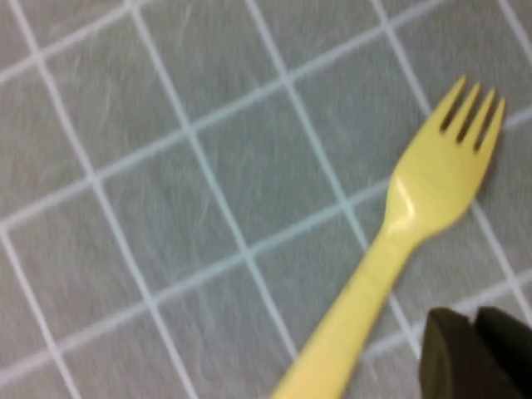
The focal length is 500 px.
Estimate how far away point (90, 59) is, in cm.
19.6
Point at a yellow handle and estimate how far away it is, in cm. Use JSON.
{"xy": [318, 374], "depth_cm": 18.1}
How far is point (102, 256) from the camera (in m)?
0.194
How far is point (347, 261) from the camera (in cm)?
18.8
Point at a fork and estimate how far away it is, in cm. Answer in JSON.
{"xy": [438, 174], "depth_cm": 18.0}
